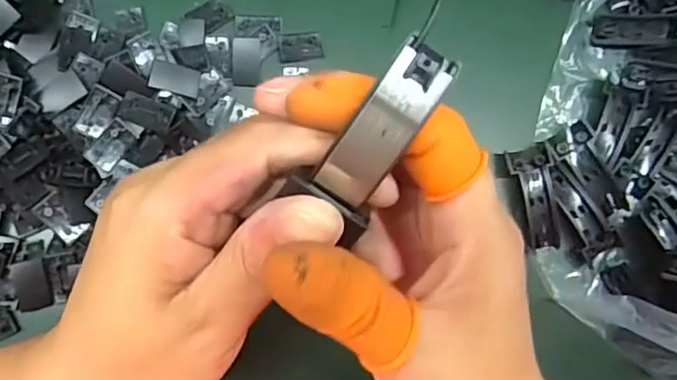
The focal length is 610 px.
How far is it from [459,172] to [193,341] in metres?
0.09

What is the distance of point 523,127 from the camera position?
1.193 feet

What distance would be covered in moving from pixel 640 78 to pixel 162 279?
1.037 ft

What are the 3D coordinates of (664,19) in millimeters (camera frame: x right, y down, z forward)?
(194, -102, 361)

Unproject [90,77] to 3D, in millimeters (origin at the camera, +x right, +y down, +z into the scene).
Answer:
(-127, -58, 311)

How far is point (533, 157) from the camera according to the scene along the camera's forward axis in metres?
0.35

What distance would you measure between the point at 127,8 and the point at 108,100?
0.06 m

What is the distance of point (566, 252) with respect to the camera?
35.8 centimetres

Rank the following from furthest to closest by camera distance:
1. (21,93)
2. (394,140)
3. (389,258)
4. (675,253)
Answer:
(675,253), (21,93), (389,258), (394,140)

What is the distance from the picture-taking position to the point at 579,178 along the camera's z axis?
35.2 centimetres

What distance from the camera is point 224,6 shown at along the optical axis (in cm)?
33.7

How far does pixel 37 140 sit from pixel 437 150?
0.23 meters

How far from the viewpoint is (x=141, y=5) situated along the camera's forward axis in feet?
1.08

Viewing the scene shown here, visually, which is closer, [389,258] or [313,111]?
[313,111]

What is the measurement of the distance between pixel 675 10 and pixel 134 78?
30.9cm

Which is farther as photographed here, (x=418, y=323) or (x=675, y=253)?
(x=675, y=253)

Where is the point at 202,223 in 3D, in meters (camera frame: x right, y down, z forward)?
(-0.038, 0.010, 0.171)

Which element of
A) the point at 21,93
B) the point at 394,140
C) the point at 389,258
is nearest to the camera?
the point at 394,140

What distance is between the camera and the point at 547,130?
0.36 metres

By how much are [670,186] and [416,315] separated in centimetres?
26.2

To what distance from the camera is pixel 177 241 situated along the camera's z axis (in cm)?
16.9

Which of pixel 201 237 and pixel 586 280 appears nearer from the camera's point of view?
pixel 201 237

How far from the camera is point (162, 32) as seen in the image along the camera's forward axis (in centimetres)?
32.6
